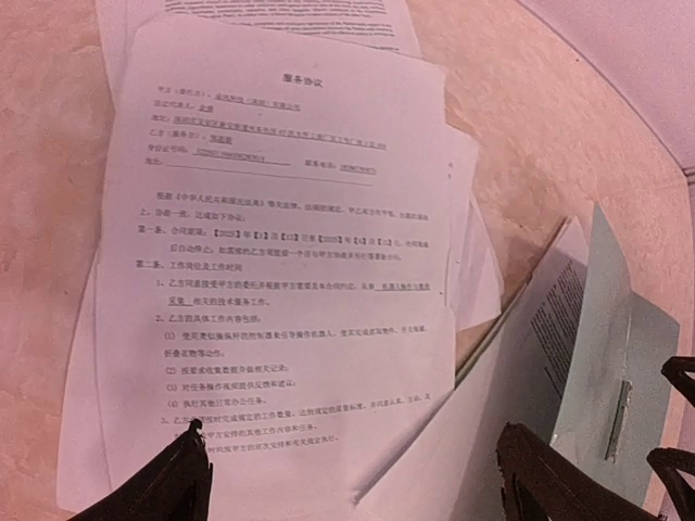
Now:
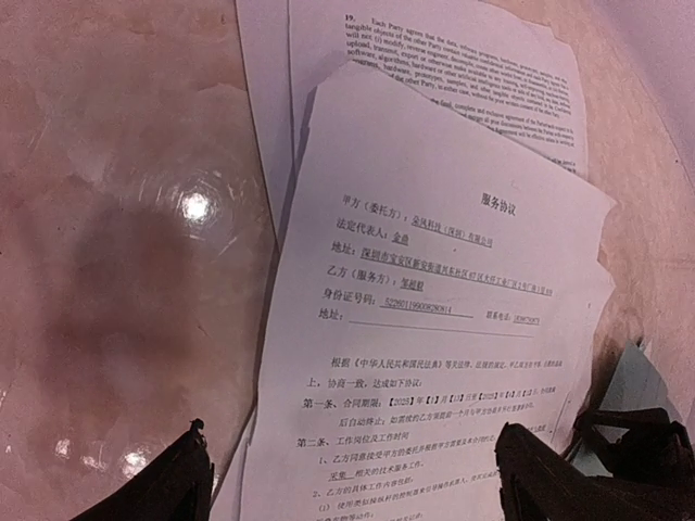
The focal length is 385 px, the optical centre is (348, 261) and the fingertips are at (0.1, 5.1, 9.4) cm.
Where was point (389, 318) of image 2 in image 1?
[202, 163]
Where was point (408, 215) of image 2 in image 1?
[212, 93]
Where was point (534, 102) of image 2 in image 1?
[339, 10]
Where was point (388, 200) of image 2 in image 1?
[193, 85]
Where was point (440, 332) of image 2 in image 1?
[256, 176]
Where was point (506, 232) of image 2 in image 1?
[314, 99]
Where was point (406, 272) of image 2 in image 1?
[214, 131]
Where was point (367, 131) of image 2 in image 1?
[175, 48]
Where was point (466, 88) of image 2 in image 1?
[264, 11]
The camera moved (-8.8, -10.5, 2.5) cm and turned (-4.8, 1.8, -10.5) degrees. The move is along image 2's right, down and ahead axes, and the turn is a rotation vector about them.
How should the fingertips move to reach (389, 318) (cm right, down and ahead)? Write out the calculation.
Same point in image 1: (202, 163)
Lens distortion: small
With the camera's turn undone = (202, 163) rotated by (4.8, -1.8, 10.5) degrees = (208, 99)
Parallax in y = 99 − 318 = -219 px
Pixels from centre = 99 − 261 = -162 px
Depth = (focal length × move down − pixels from centre × move ahead) ÷ parallax = (385 × (-10.5) − (-162) × 2.5) ÷ (-219) = (-4042.5 − (-405)) ÷ (-219) = -3637.5 ÷ (-219) = 16.6 cm
Right of the camera = (x − centre x) × depth ÷ focal length = (389 − 348) × 16.6 ÷ 385 = 1.8 cm
Down from the camera = (y − centre y) × depth ÷ focal length = (318 − 261) × 16.6 ÷ 385 = 2.5 cm
Offset = (right, down, depth) − fingertips = (1.8, 2.5, 16.6) − (0.1, 5.1, 9.4) = (1.7, -2.6, 7.2) cm
Would the fingertips close on that exact spot? no
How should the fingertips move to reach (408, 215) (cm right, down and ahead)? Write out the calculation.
Same point in image 1: (212, 93)
Lens distortion: too large to triangulate
Depth by eye ≈ 15.8 cm
Right of the camera = (x − centre x) × depth ÷ focal length = (408 − 348) × 15.8 ÷ 385 = 2.5 cm
Down from the camera = (y − centre y) × depth ÷ focal length = (215 − 261) × 15.8 ÷ 385 = -1.9 cm
Offset = (right, down, depth) − fingertips = (2.5, -1.9, 15.8) − (0.1, 5.1, 9.4) = (2.4, -7.0, 6.4) cm
Would the fingertips close on that exact spot? no
